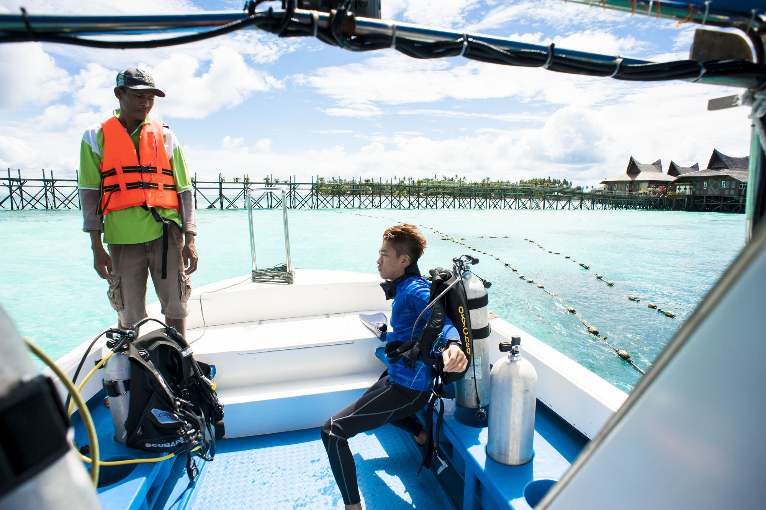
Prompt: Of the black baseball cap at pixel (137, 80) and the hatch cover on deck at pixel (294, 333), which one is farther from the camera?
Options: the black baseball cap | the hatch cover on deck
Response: the hatch cover on deck

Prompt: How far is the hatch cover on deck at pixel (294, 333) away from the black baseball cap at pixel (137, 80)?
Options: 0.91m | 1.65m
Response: 1.65m

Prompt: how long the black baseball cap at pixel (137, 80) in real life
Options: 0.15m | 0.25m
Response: 0.25m

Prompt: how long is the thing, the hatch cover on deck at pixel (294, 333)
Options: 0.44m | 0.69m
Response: 0.69m

